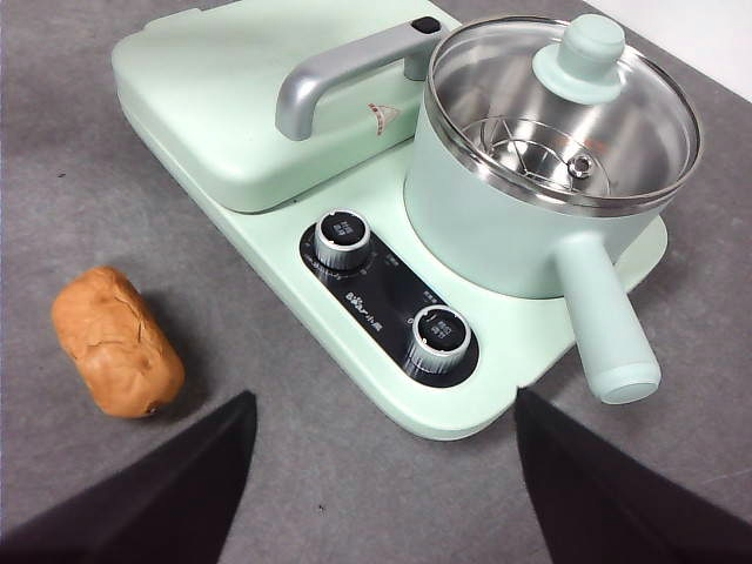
Suppose a sheet of paper hides the photo's left half. Would most of the lid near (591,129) be hidden? no
If a card slides sideways across the lens and the potato is still visible after the lid is hidden, which side did the card come from, left or right? right
If you index the photo as a matrix with rows counted from the top, does the potato sit in a later row than the lid? yes
